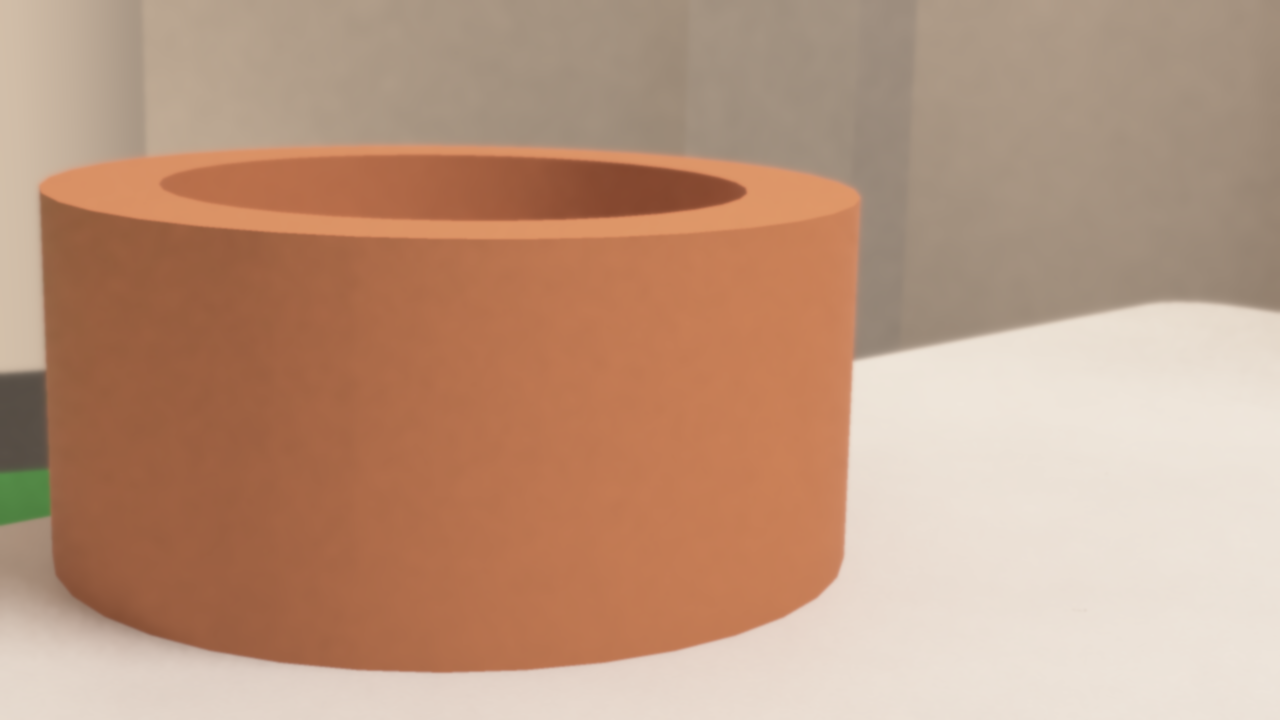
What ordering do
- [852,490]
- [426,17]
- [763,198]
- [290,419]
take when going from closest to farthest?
1. [290,419]
2. [763,198]
3. [852,490]
4. [426,17]

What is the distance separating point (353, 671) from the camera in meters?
0.216

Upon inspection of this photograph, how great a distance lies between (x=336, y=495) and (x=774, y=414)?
0.170 feet

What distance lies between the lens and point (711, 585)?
8.91 inches

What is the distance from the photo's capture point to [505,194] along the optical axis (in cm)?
29.6

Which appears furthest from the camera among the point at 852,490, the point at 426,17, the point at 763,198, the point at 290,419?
the point at 426,17

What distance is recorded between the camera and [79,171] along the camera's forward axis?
10.26 inches

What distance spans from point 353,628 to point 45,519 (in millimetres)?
75

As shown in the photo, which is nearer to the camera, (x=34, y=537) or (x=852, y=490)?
(x=34, y=537)

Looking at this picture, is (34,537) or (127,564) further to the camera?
(34,537)

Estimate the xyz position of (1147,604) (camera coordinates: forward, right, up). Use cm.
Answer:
(24.5, 6.3, -3.0)

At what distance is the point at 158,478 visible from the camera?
0.725 ft

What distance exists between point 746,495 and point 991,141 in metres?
3.598

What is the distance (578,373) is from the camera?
0.697 ft

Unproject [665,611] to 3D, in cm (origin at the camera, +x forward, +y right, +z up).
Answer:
(22.3, 0.3, -2.8)

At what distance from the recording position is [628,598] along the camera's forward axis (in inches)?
8.67

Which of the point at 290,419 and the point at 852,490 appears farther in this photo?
the point at 852,490

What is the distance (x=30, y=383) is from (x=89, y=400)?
14.454ft

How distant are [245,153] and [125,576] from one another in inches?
3.27

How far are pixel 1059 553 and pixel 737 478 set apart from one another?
0.203 feet

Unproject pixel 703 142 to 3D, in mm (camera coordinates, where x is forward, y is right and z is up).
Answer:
(3340, 108, 369)

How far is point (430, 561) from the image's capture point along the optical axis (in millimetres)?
213

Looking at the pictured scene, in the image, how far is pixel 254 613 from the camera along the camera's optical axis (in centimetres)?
21.8
